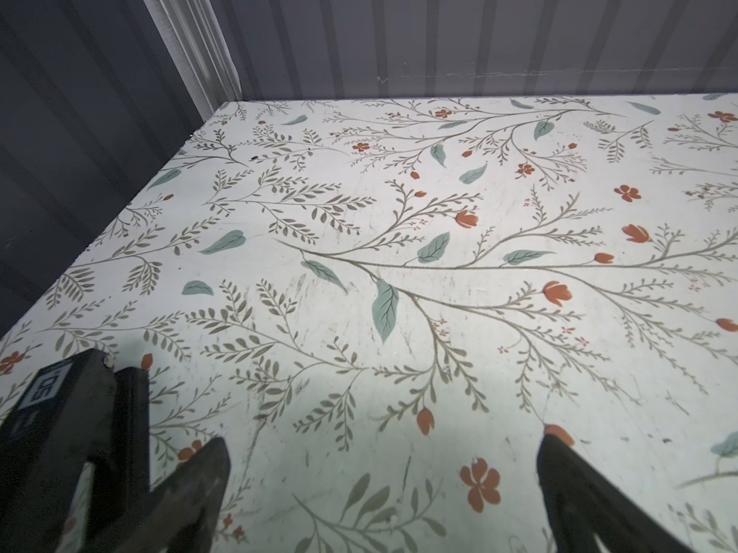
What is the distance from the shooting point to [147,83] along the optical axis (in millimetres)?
333

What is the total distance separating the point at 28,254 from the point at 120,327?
0.12m

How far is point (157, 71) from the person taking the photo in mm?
342

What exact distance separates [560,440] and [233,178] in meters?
0.29

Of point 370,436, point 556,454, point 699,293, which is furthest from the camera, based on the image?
point 699,293

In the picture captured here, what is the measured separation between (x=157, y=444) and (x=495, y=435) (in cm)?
15.8

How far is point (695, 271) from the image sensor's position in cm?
17.1

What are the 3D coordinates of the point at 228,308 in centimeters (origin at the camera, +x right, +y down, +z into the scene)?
(-8.7, 1.8, 19.6)

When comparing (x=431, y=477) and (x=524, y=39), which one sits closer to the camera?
(x=431, y=477)

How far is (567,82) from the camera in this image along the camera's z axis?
0.34 m

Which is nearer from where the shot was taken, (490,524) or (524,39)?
(490,524)

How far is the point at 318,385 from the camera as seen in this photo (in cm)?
16.0

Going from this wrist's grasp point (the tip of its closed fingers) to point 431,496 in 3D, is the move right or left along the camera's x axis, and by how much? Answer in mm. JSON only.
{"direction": "right", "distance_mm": 22}

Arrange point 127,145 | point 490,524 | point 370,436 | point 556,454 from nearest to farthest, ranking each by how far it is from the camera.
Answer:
point 556,454 < point 490,524 < point 370,436 < point 127,145

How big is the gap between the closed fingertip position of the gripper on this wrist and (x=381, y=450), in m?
0.05

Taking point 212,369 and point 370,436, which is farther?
point 212,369

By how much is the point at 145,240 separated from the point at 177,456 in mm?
163

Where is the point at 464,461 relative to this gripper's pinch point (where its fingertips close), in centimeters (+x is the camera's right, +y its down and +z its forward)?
(3.8, 2.3, 3.7)

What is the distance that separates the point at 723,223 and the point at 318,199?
0.903 feet

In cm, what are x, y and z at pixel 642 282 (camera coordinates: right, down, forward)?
(15.7, 0.3, 17.1)

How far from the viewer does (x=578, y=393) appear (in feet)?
0.46

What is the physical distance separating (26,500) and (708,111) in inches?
18.96

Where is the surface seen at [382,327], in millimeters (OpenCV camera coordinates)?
(8, 27, 174)

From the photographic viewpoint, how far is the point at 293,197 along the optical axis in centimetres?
25.5

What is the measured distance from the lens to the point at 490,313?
171 millimetres

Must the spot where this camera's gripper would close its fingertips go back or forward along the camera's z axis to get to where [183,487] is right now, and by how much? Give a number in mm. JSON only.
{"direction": "back", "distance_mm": 18}

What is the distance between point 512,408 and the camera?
14.1 cm
